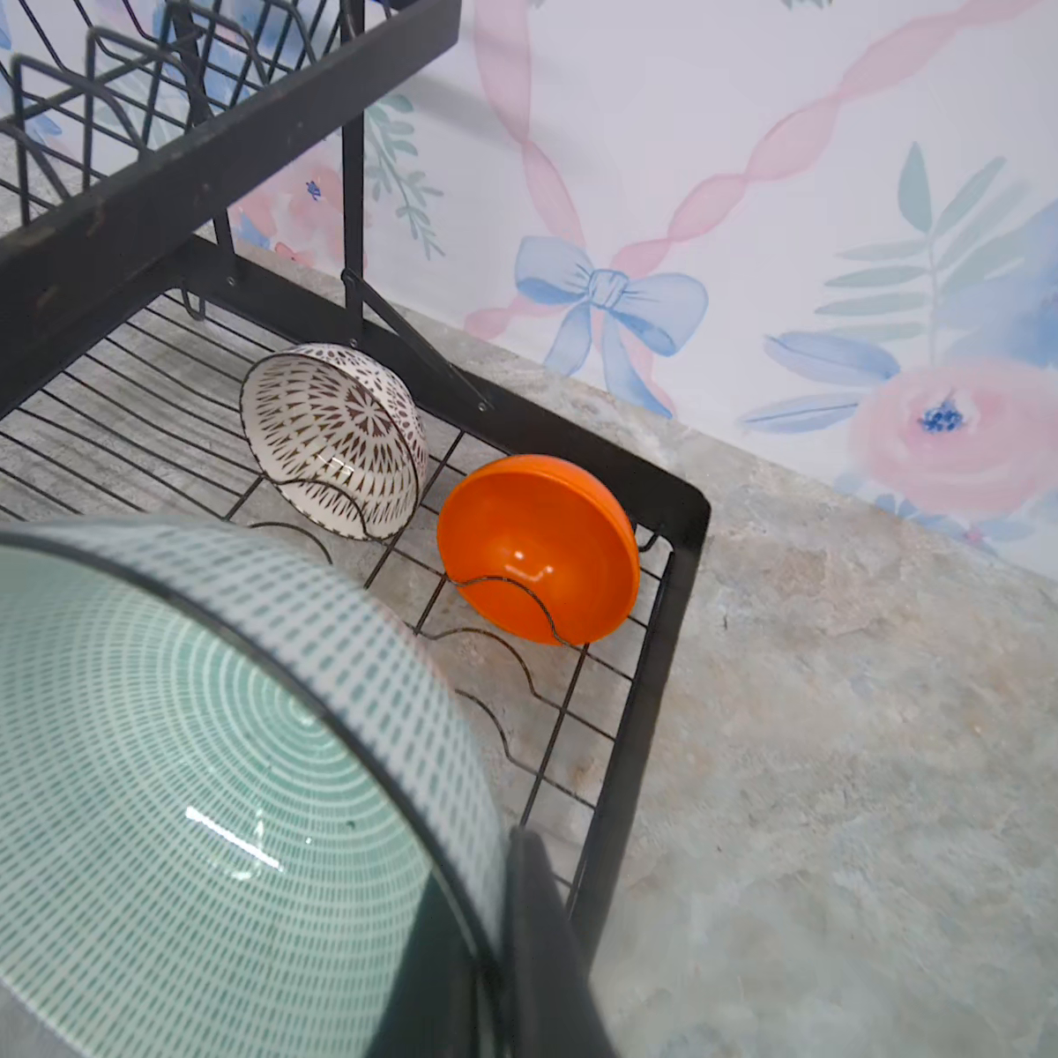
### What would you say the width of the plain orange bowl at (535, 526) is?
110 millimetres

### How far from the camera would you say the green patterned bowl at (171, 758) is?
129 millimetres

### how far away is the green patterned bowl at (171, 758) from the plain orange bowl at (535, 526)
225 millimetres

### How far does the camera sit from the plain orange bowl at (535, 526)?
327 millimetres

